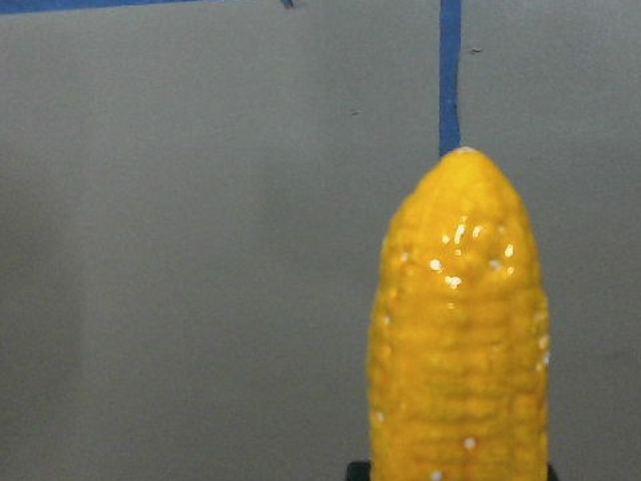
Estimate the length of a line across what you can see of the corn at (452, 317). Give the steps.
Physical span ~ 3.8 cm
Edges: (371, 317), (548, 317)
Apparent span = 548 - 371 = 177 px
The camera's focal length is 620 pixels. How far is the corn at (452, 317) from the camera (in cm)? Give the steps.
Depth = focal length * physical span / apparent span = 620 * 3.8 / 177 = 13.3 cm
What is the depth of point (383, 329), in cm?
12.9
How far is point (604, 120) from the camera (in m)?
0.273
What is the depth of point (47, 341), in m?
0.318
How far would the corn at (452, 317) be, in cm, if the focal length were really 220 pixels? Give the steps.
Depth = focal length * physical span / apparent span = 220 * 3.8 / 177 = 4.7 cm
